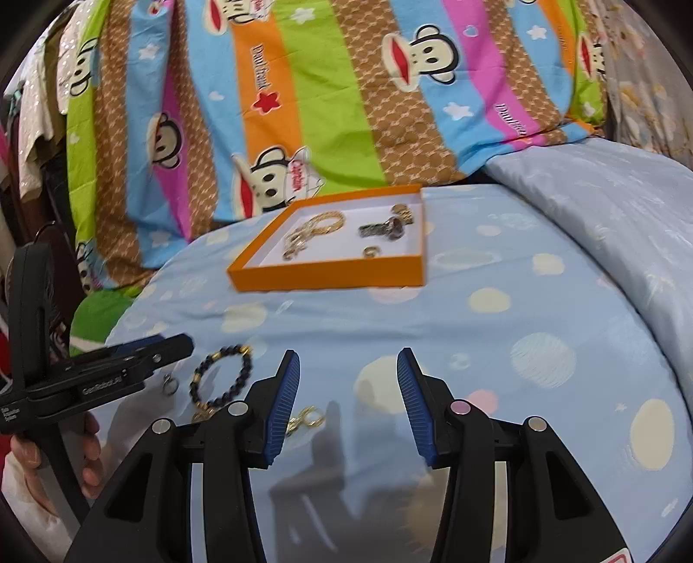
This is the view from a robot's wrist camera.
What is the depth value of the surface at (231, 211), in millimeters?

It's 560 millimeters away.

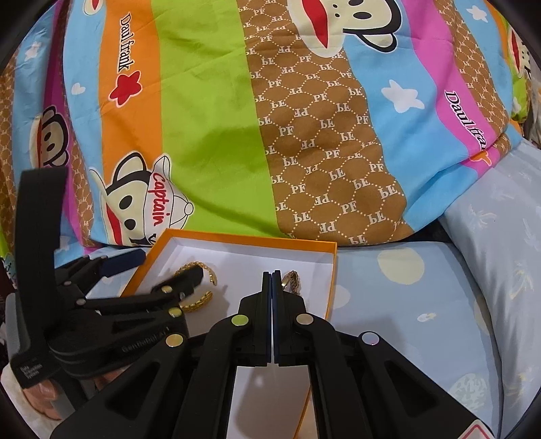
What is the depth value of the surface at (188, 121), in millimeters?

It's 244 millimeters away.

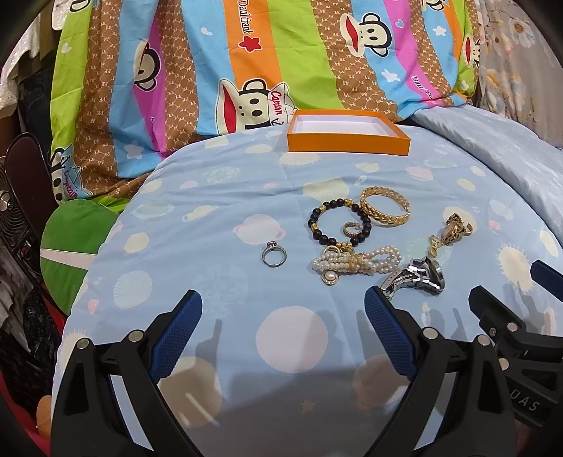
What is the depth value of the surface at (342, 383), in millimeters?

It's 99 millimeters away.

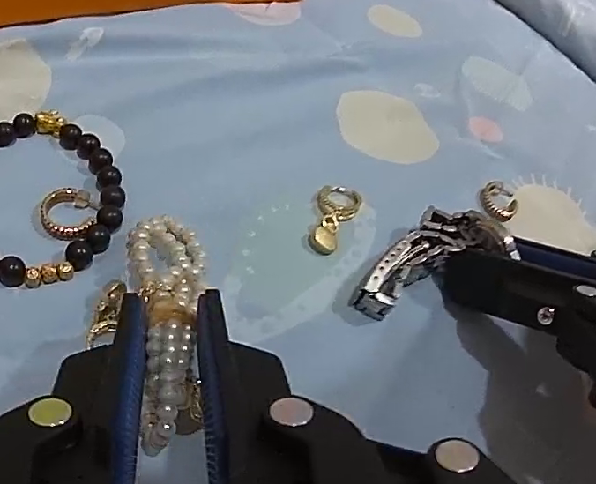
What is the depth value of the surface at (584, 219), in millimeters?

It's 235 millimeters away.

